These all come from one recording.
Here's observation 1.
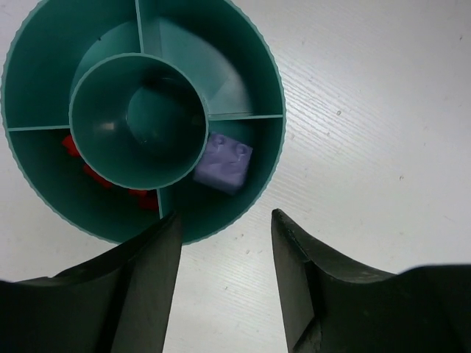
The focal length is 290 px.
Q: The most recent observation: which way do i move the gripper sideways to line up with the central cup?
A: left
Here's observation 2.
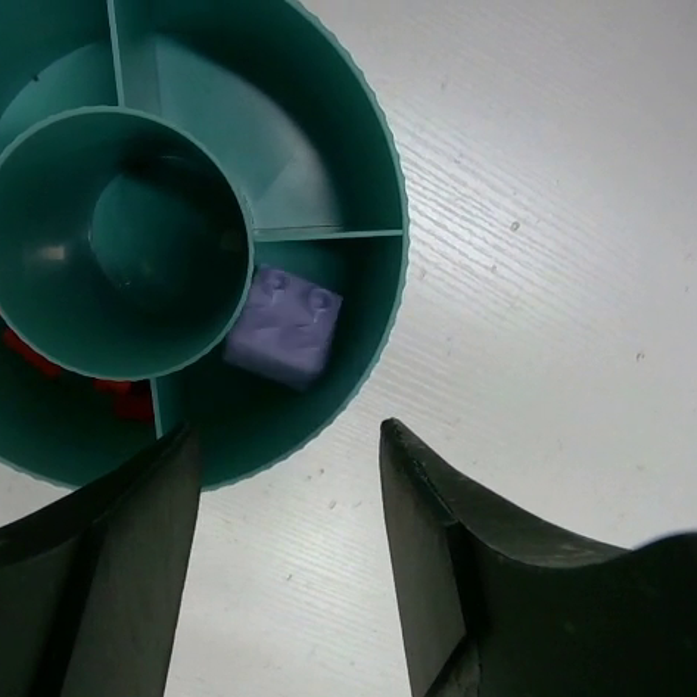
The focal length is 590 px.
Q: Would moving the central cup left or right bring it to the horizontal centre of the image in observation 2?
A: right
